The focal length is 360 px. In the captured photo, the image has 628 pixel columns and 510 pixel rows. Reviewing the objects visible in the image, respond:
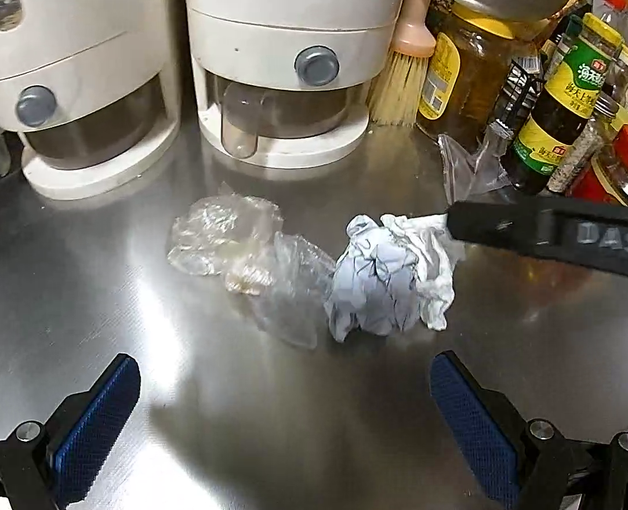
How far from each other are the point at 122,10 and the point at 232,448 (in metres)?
0.252

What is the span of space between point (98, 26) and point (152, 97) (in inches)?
3.55

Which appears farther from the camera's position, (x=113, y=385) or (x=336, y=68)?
(x=336, y=68)

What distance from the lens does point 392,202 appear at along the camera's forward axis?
0.868ft

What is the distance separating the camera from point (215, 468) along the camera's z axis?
0.493 ft

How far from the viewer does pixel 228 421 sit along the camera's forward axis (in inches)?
6.51

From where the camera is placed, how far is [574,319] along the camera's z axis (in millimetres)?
228

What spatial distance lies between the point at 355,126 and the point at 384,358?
19.4cm

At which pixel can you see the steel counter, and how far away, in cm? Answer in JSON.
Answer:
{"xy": [194, 462], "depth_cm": 15.0}

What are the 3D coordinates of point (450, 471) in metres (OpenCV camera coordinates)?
(0.079, 0.120, 0.162)

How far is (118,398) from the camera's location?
9.1 cm

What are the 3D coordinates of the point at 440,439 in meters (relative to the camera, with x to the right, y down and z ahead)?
(0.073, 0.102, 0.172)

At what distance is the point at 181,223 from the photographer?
0.171 meters

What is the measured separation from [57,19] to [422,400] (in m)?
0.292

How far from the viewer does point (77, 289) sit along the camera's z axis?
191mm

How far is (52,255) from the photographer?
7.87 inches

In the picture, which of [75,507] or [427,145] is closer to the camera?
[75,507]

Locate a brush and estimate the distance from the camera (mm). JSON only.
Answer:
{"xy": [403, 68], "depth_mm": 274}

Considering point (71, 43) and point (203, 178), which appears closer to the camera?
point (71, 43)

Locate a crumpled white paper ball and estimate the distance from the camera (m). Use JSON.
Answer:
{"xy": [388, 277], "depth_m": 0.171}
